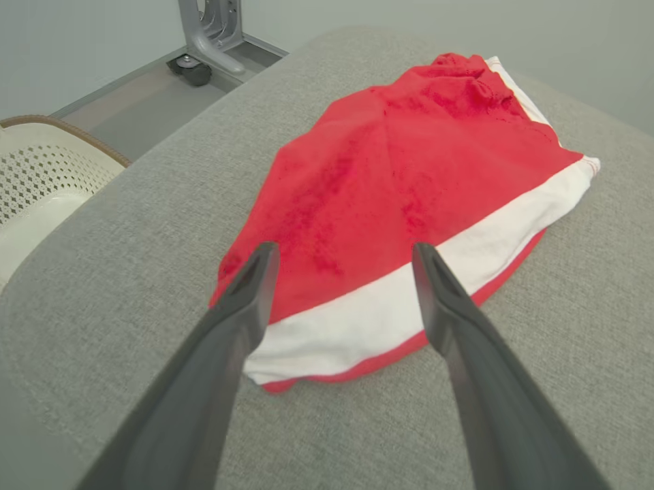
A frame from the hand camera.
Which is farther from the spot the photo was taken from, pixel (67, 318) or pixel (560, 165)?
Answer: Pixel (560, 165).
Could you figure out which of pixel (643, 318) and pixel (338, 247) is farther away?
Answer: Pixel (643, 318).
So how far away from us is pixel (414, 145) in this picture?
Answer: ~0.205 m.
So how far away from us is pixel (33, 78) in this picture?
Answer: ~0.528 m.
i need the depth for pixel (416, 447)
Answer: ~0.151 m.
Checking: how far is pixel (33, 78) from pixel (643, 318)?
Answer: ~0.823 m.
